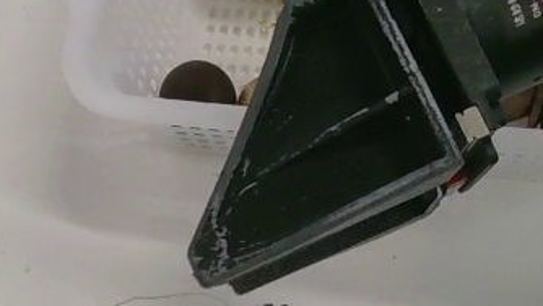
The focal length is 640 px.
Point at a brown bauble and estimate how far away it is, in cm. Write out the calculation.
Pixel: (199, 82)
Edge pixels: (164, 78), (234, 84)
Size in pixels = √((234 - 164)² + (84 - 78)²) = 70 px
Real size ≈ 4.2 cm
Distance = focal length × real size / size in pixels = 640 × 4.2 / 70 = 38.4 cm
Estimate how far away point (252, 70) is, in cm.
43.3
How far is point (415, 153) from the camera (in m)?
0.169
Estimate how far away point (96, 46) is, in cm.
33.2
